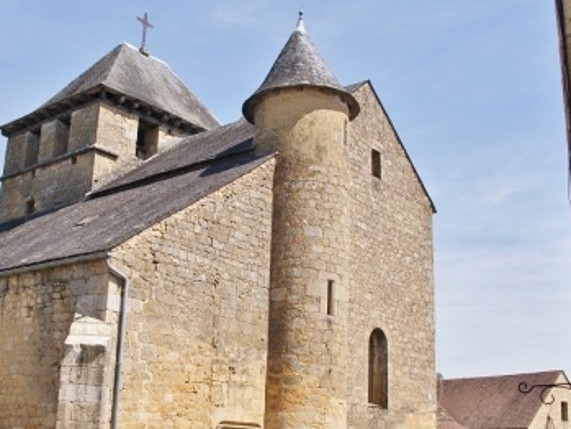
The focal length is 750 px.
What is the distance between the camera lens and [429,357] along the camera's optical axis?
17290mm

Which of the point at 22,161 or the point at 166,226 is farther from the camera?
the point at 22,161

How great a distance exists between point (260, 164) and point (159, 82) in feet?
39.7

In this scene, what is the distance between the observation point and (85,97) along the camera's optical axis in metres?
22.3

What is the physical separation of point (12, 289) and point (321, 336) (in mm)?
5582

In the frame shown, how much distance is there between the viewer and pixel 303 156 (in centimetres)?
1440

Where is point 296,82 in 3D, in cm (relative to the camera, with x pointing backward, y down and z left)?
(-1480, -257, -21)

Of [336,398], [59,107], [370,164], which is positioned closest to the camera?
[336,398]

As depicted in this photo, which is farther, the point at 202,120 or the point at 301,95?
the point at 202,120

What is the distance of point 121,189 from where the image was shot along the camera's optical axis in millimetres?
19141

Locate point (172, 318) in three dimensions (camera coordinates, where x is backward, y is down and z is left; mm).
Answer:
(-11765, 1650, 1794)

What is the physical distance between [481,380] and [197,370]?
2604 cm

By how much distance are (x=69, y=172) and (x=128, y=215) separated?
29.1 feet

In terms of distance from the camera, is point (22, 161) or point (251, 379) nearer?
point (251, 379)

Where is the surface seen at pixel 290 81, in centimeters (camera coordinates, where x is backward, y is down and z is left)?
(-1489, -262, -9)

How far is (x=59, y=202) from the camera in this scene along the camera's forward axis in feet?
71.9

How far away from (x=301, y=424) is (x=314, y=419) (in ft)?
0.82

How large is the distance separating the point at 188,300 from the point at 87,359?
218 cm

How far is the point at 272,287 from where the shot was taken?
1366 centimetres

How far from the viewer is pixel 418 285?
17619 mm

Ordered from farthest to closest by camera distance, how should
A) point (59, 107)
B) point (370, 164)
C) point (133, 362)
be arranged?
point (59, 107)
point (370, 164)
point (133, 362)

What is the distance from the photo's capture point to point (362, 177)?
54.7ft

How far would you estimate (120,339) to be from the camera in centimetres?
1086
